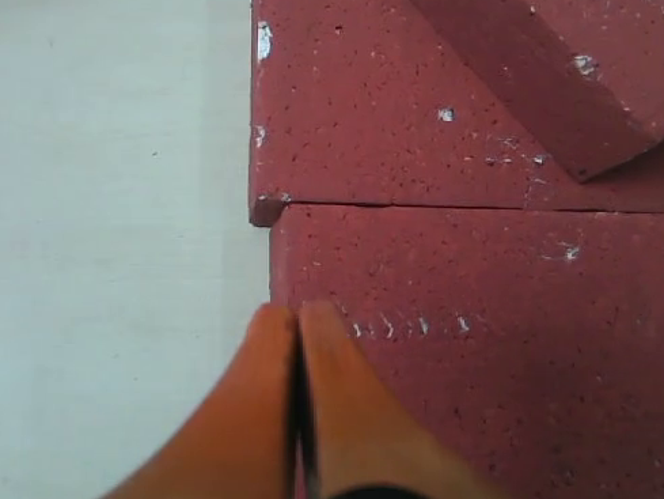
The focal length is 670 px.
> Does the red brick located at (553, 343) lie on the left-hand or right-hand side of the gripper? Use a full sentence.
For alignment with the red brick located at (553, 343), the direction of travel is right.
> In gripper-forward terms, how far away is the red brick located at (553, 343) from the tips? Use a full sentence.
In the pointing direction, the distance still to close between the jaws and the red brick located at (553, 343) is 117 mm.
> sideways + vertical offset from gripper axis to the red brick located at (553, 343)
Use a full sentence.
The in-plane displacement from the gripper axis to the red brick located at (553, 343) amounts to 99 mm to the right and 77 mm down.
